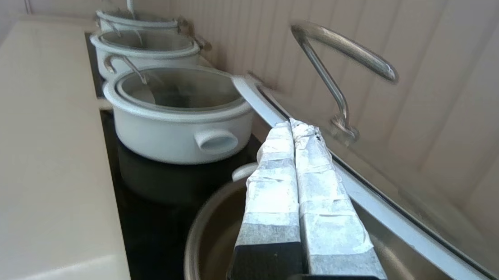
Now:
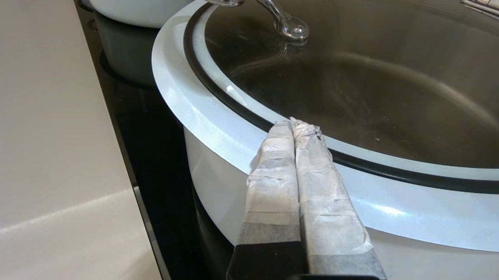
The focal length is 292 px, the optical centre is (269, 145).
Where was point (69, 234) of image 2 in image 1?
out of view
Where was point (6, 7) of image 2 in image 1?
[50, 136]
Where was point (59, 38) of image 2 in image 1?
[90, 174]
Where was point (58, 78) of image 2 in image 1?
[88, 221]
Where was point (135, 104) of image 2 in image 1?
[148, 252]
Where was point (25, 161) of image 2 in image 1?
out of view
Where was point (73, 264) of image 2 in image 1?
out of view
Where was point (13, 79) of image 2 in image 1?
[54, 221]
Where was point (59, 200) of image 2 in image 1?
out of view
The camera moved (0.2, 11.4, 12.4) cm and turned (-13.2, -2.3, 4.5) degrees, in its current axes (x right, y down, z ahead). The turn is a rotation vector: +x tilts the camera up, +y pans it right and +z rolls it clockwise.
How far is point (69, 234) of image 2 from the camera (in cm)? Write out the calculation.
Same point in image 1: out of view, so can't triangulate
Estimated depth ≈ 20.9 cm
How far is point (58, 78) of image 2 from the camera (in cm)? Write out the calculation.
Same point in image 1: (88, 221)
Lens distortion: small
Without the rotation = (88, 221) rotated by (13.2, 2.3, -4.5) degrees = (114, 164)
Parallax in y = 164 − 78 = 86 px
Pixels from centre = 164 − 145 = 19 px
Depth = (focal length × move down − pixels from centre × move ahead) ÷ parallax = (292 × 11.4 − 19 × 12.4) ÷ 86 = (3328.8 − 235.6) ÷ 86 = 3093.2 ÷ 86 = 36.0 cm
